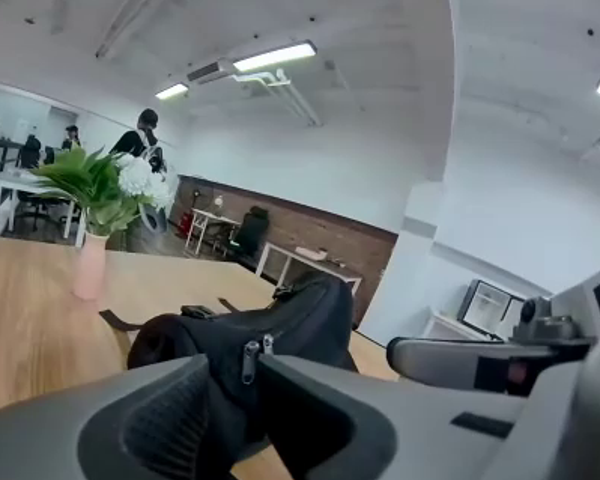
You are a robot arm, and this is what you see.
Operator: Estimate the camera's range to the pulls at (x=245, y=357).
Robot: approx. 6.1 inches
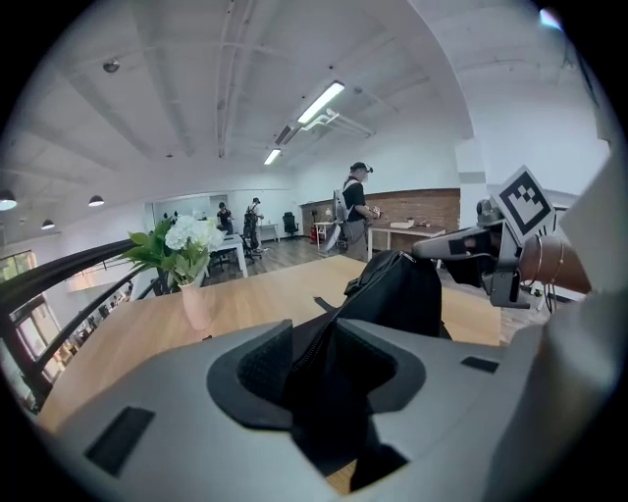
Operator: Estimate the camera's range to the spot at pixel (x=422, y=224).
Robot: approx. 92.6 inches
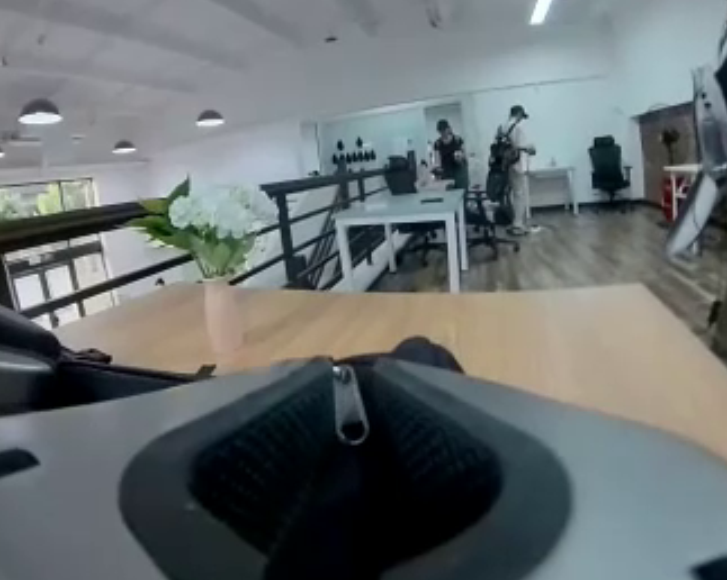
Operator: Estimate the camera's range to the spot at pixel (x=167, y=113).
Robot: approx. 228.2 inches
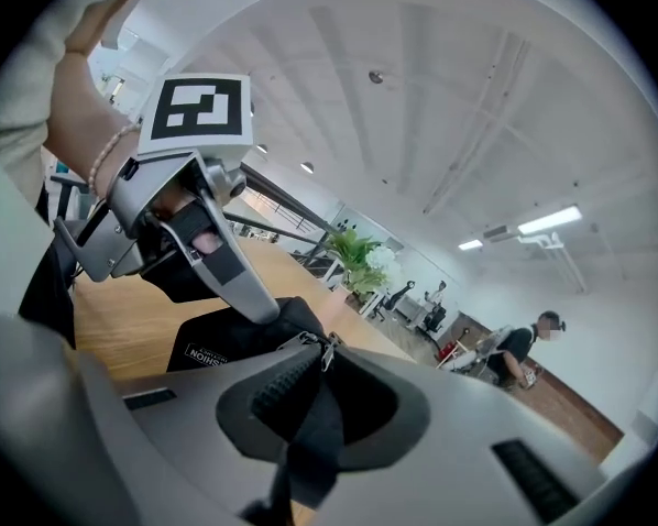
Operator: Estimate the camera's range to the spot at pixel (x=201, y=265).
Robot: approx. 3.2 inches
